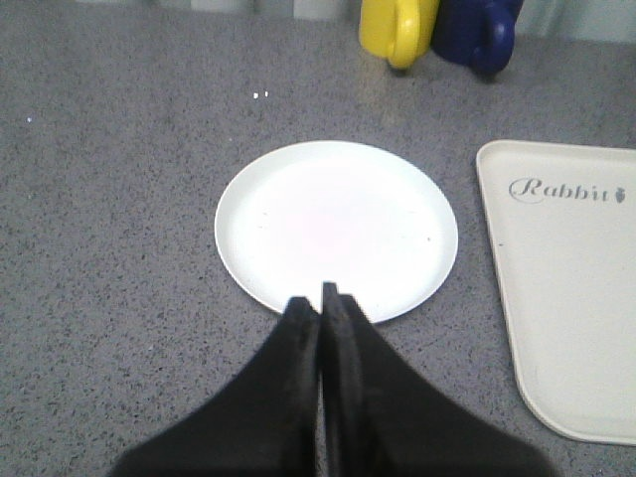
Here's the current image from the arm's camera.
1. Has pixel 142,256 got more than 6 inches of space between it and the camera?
Yes
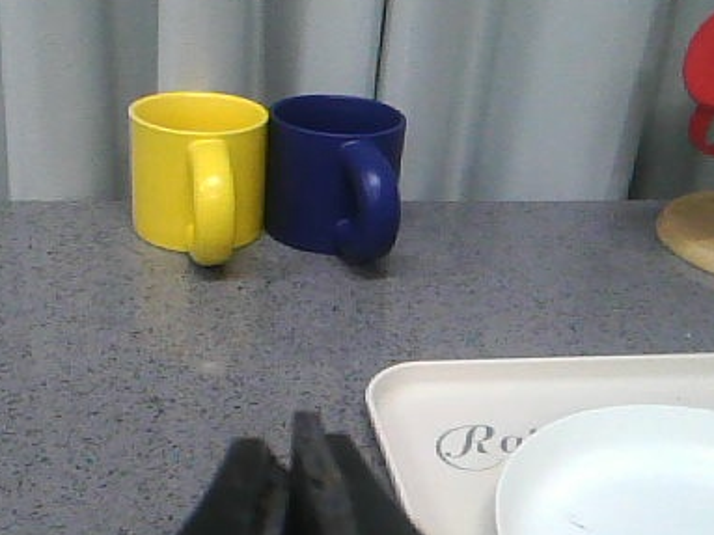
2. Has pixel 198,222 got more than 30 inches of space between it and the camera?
No
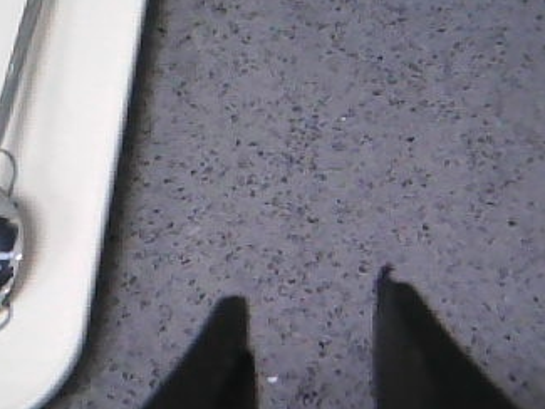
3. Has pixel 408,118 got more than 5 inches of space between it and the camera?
Yes
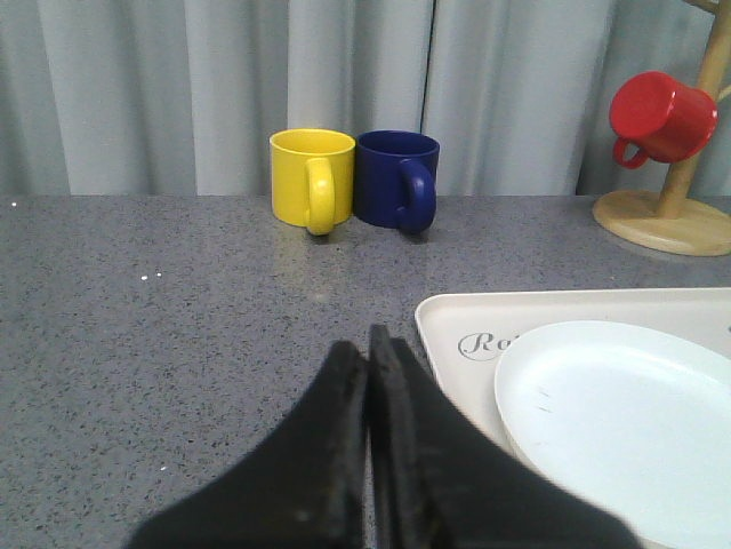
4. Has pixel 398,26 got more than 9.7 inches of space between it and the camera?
Yes
